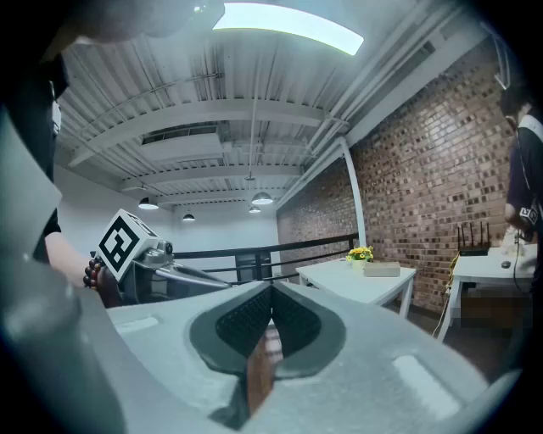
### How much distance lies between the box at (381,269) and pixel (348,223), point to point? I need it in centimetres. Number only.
153.7

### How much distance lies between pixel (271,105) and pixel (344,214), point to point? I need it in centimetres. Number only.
209.9

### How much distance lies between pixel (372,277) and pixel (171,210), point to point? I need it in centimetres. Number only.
668.6

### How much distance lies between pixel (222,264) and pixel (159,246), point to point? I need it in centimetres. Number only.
591.7

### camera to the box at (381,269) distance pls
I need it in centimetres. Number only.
64.4

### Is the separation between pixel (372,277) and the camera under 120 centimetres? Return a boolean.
True

